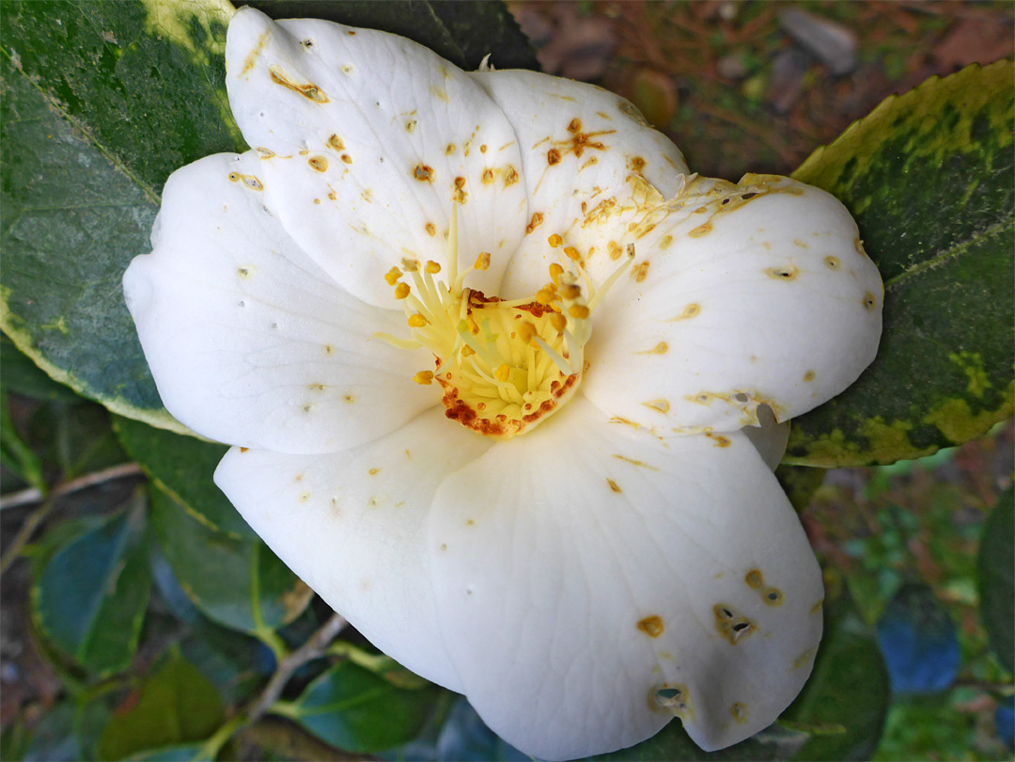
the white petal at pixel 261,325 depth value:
11cm
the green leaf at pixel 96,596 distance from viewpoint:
17cm
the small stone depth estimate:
26cm
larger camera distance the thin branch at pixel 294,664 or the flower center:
The thin branch
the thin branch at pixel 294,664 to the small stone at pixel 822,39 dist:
19cm
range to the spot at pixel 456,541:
11cm
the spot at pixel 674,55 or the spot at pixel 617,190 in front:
The spot at pixel 617,190
